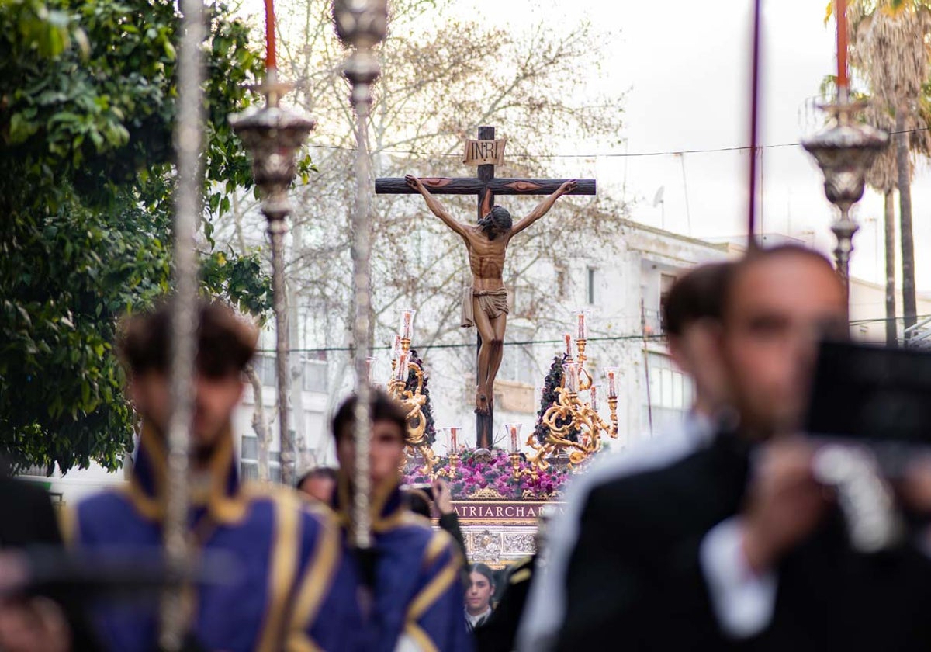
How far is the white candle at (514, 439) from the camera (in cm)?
2859.7
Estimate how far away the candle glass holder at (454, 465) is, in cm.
2787.3
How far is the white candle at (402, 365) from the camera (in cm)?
2871.7
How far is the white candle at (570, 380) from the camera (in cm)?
2905.5
